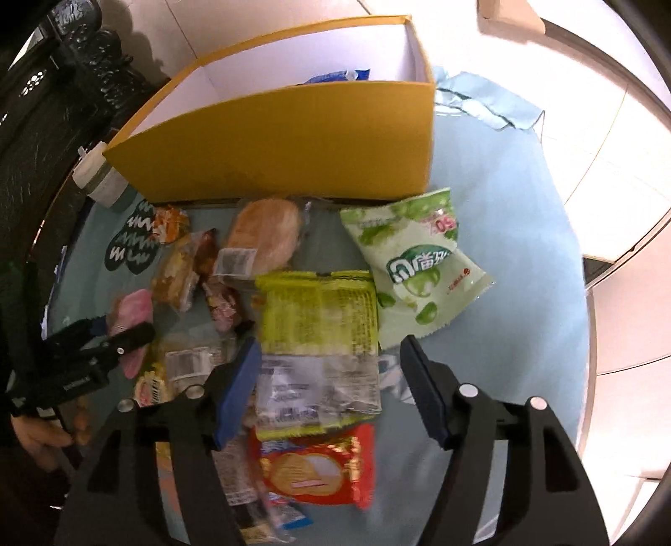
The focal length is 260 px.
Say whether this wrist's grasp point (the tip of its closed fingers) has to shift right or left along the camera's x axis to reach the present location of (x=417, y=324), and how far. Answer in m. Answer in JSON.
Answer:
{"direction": "right", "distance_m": 0.053}

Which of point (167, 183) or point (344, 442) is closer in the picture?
point (344, 442)

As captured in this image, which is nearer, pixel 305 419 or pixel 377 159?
pixel 305 419

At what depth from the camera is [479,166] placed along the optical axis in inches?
8.33

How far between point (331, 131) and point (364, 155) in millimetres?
27

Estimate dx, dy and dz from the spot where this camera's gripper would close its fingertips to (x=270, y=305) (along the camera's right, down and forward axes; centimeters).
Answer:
(-4.1, -1.7, 3.0)

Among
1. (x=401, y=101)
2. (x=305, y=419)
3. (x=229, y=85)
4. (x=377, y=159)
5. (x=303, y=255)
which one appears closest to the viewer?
(x=401, y=101)

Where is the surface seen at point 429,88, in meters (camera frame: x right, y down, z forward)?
(0.048, -0.092, 0.096)

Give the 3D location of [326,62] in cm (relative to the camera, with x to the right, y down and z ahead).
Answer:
(-0.9, -28.6, 25.9)

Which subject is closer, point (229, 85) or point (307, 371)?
point (307, 371)

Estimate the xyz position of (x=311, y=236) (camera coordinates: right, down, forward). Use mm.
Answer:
(-18, -32, 213)

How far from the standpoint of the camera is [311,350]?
0.480 feet

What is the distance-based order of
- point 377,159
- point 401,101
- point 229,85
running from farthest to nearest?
point 229,85
point 377,159
point 401,101

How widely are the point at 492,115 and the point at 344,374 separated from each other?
1.103 feet

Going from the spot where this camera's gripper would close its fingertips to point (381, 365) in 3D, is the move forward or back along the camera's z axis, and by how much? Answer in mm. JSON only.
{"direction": "forward", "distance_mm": 34}

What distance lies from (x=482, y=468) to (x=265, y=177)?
0.216m

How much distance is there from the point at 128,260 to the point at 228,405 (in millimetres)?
307

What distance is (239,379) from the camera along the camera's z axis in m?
0.084

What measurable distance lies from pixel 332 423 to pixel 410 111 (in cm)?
17.7

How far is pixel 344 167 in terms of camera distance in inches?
6.60

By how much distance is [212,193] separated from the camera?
0.742ft

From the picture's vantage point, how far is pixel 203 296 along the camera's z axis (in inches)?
8.30

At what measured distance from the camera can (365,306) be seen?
0.157 m

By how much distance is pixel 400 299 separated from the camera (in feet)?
0.523

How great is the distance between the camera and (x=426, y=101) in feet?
0.340

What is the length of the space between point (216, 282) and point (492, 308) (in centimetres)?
21.6

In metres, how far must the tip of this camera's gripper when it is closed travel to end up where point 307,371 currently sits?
0.028
